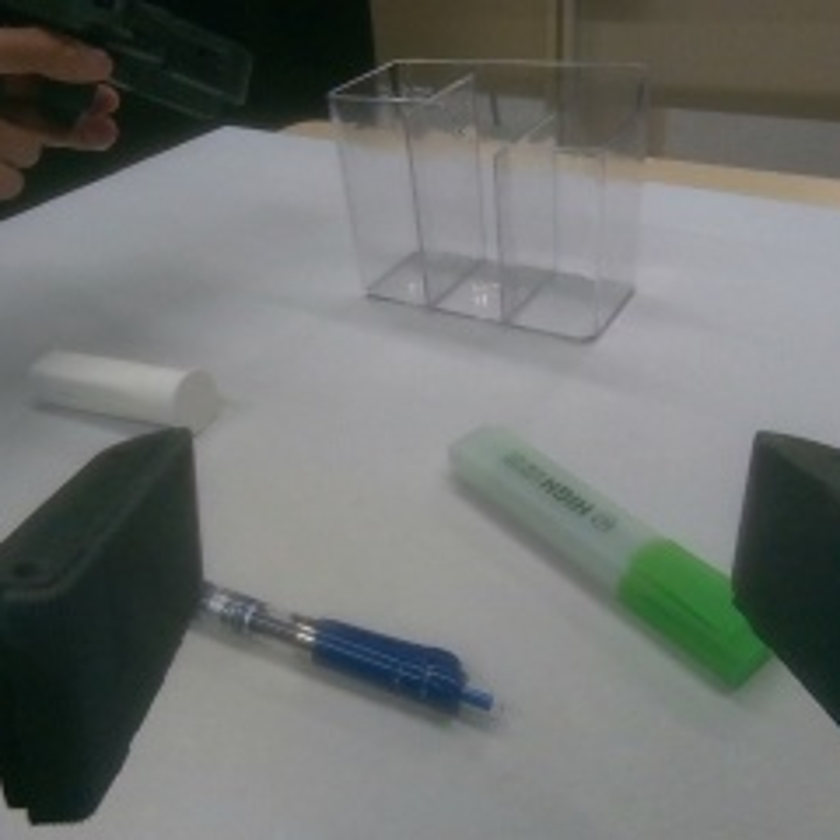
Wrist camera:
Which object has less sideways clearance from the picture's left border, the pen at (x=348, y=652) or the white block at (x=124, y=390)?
the white block
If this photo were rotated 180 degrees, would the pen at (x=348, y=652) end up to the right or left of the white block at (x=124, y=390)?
left
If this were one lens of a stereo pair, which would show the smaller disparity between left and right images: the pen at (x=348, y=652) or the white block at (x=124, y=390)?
the white block
